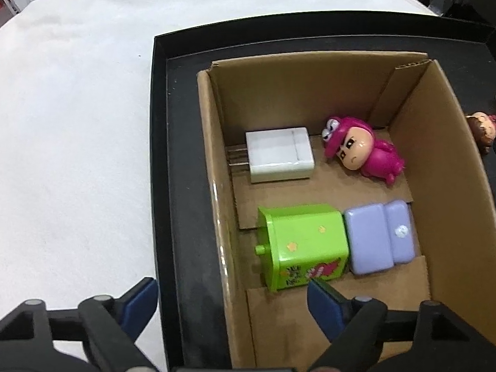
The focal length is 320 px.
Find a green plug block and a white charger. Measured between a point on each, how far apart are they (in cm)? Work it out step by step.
Green plug block: pixel (301, 245), depth ≈ 17.4 cm
White charger: pixel (278, 154), depth ≈ 21.5 cm
Difference in the image plane ≈ 5.9 cm
Depth difference = 21.5 − 17.4 = 4.1 cm
Distance = √(difference in the image plane² + depth difference²) = √(5.9² + 4.1²) = 7.2 cm
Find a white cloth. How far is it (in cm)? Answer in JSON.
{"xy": [23, 175], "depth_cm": 27.5}
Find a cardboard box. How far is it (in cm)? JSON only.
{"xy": [400, 92], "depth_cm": 18.5}
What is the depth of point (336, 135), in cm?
20.6
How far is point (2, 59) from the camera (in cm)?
35.2
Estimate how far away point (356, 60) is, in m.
0.16
